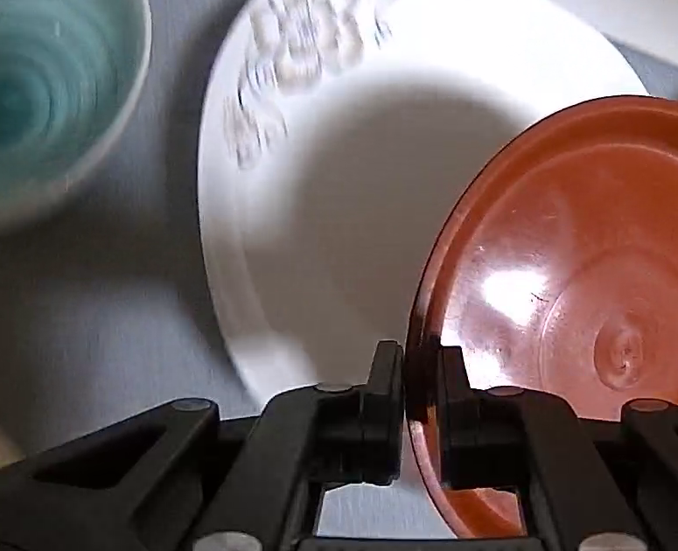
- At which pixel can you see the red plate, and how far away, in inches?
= (613, 268), 6.5 inches
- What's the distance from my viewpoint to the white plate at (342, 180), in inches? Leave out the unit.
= 9.5
